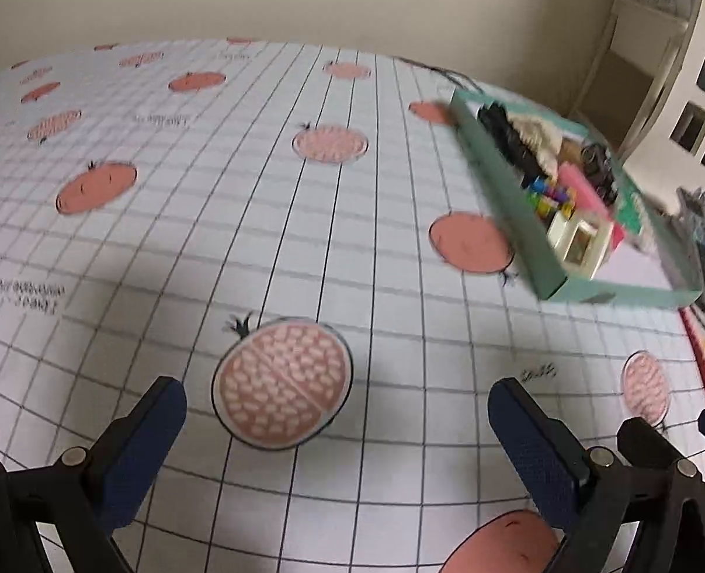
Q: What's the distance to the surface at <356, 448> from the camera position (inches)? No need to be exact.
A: It's roughly 6 in from the lens.
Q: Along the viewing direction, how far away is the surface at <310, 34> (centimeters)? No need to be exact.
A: Close to 53 cm.
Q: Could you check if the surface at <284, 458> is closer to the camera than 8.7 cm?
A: no
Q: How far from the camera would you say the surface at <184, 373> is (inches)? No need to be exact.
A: 6 in, roughly.
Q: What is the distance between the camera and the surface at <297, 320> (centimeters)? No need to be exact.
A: It's about 18 cm away.
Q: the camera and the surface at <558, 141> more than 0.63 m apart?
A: no
